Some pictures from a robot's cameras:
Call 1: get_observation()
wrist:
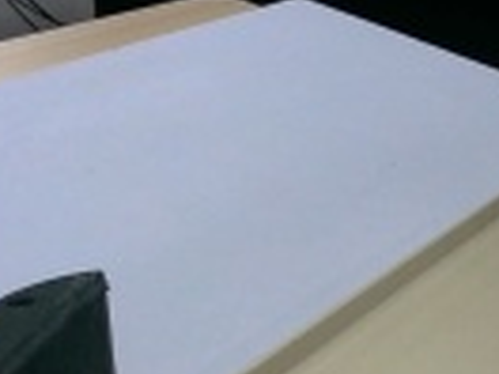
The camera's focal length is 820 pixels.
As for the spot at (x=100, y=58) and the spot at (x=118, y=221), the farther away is the spot at (x=100, y=58).
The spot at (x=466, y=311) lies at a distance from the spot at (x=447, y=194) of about 11.2 cm.
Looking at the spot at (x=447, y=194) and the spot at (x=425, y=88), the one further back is the spot at (x=425, y=88).
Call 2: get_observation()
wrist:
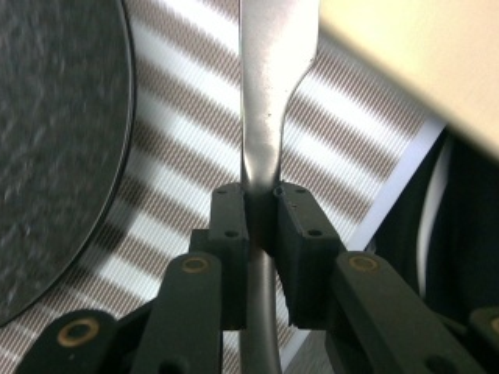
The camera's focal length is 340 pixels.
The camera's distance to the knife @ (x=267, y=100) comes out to 9.7 cm.
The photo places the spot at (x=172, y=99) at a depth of 14.7 cm.
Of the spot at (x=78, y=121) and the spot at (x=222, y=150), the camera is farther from the spot at (x=222, y=150).
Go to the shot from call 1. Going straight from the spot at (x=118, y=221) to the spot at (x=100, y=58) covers 19.9 cm.
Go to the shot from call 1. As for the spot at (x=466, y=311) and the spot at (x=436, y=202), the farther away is the spot at (x=436, y=202).
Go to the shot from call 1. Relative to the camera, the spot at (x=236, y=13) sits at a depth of 73.1 cm.
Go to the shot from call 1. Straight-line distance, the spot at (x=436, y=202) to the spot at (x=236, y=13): 34.9 cm.
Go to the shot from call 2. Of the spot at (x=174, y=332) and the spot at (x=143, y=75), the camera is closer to the spot at (x=174, y=332).
